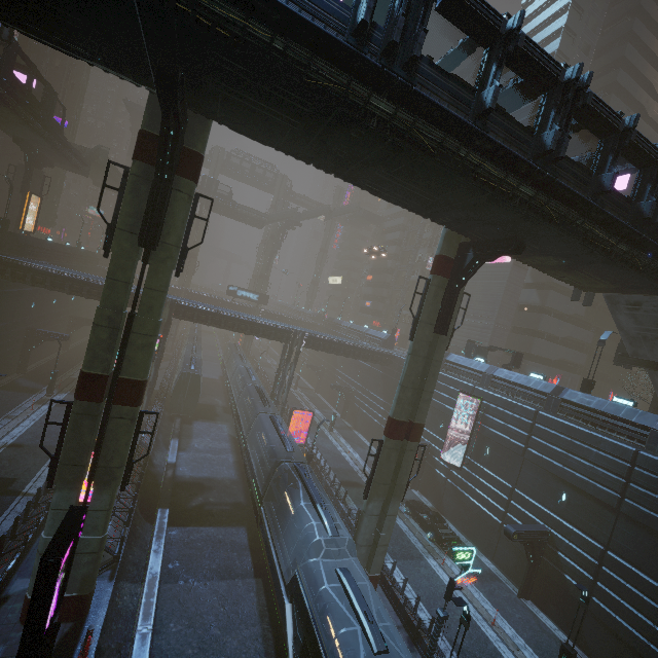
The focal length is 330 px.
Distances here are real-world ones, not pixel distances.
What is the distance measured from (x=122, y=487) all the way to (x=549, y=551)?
83.0 feet

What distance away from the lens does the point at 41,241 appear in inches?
1362

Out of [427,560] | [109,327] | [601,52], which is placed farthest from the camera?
[601,52]

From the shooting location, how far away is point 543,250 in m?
15.3

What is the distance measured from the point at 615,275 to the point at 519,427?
13.6m

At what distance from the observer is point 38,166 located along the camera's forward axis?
35.8 metres

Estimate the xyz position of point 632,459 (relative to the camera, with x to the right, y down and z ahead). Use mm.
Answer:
(17271, 7394, 18703)

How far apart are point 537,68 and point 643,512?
22.2 metres

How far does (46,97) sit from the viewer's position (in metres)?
28.4

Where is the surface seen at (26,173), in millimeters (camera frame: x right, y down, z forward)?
(-31578, -16245, 34312)

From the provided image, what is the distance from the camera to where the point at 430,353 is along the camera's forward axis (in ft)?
59.5

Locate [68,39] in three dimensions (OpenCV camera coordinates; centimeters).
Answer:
(-738, -820, 932)

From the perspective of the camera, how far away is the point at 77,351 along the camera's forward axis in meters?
46.8

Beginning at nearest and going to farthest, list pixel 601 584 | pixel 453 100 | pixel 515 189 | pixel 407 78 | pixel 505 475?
pixel 407 78 → pixel 453 100 → pixel 515 189 → pixel 601 584 → pixel 505 475

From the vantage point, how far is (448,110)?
9172 mm

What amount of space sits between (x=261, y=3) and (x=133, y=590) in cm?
2334

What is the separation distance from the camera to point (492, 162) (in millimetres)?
10625

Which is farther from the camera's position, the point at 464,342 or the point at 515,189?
the point at 464,342

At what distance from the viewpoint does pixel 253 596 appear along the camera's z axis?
17.7 metres

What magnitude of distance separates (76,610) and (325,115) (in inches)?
804

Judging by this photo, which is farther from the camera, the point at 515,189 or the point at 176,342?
the point at 176,342

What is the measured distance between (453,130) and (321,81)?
13.5ft

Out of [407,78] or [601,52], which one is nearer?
[407,78]
